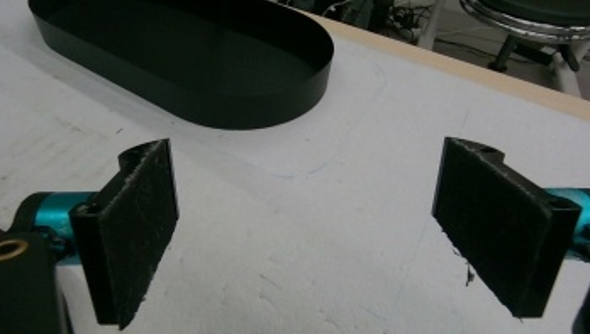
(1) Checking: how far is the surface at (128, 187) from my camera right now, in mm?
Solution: about 79 mm
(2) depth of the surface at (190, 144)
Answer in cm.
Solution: about 25.0 cm
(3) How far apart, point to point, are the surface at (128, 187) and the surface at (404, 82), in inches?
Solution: about 11.7 in
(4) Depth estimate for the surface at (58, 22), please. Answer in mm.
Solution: about 354 mm
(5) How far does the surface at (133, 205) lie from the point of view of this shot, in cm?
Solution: about 8.1 cm
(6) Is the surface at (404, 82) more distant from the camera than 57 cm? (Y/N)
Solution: N
